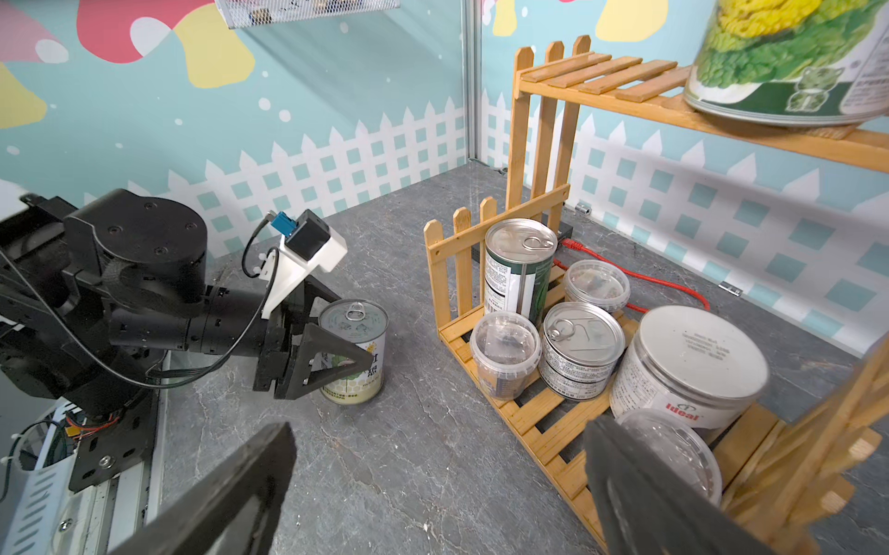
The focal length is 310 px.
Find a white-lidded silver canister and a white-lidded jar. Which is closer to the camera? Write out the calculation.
White-lidded silver canister: pixel (581, 332), depth ≈ 32.0 cm
White-lidded jar: pixel (597, 284), depth ≈ 36.7 cm
Depths: 32.0 < 36.7
Closer: white-lidded silver canister
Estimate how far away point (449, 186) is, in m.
0.755
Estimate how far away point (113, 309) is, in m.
0.242
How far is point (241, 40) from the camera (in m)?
0.524
